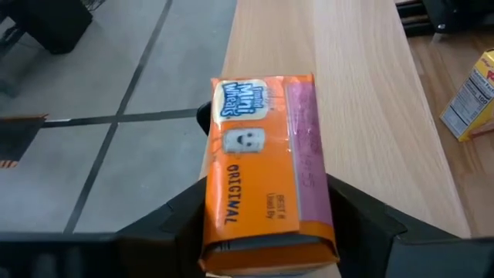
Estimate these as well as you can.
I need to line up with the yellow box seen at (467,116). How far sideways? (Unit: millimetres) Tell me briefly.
Should be 250mm to the right.
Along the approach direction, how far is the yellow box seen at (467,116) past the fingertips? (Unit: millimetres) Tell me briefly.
Roughly 192mm.
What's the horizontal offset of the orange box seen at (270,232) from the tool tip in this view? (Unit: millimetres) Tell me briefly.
About 4mm to the left, I think.
